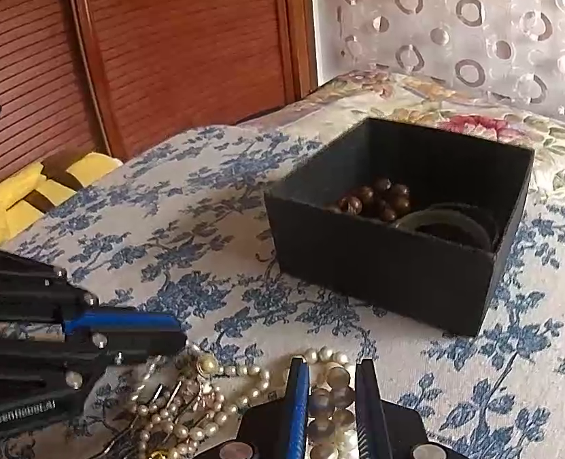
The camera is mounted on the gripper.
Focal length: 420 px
[INFO] the yellow cloth near <15, 196> to the open black box near <389, 274> straight line: 65.1 cm.
[INFO] the spot at pixel <249, 197> to the spot at pixel <289, 412> straight line: 26.7 cm.
[INFO] the spot at pixel <60, 432> to the spot at pixel <557, 292> straight line: 29.6 cm.
